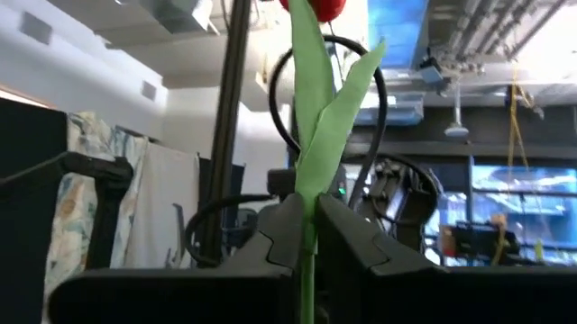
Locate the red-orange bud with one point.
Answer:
(315, 7)

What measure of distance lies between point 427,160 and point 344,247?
14.739ft

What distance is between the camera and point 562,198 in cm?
372.5

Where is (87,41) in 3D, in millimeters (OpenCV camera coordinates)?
(-2245, -1326, 3278)

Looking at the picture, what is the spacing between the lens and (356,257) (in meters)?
0.065

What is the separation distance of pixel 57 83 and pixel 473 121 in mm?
5124

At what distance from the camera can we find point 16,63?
2.657 m

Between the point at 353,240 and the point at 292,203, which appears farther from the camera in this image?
the point at 292,203

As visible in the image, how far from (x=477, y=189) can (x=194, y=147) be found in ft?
12.694

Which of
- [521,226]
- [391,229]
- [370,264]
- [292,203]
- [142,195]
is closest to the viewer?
[370,264]

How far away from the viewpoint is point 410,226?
46.3 centimetres

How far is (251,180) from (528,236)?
142.52 inches

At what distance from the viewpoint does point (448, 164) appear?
405.7 centimetres

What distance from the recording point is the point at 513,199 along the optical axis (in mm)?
3827

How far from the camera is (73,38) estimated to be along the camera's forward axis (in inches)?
123.47

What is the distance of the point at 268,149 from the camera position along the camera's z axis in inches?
151.89

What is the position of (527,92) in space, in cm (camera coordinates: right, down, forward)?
(308.5, -85.6, 371.1)

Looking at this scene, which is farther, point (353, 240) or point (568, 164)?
point (568, 164)
